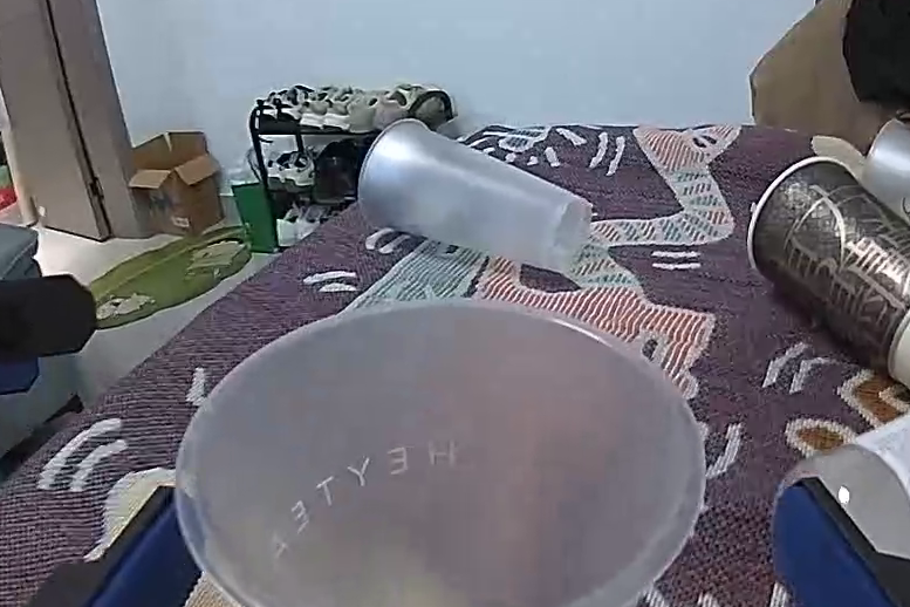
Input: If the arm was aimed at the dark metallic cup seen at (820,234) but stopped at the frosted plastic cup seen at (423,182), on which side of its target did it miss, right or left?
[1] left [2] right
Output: [1]
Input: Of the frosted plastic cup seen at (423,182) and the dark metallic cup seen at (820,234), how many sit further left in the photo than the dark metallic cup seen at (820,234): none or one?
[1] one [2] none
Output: [1]
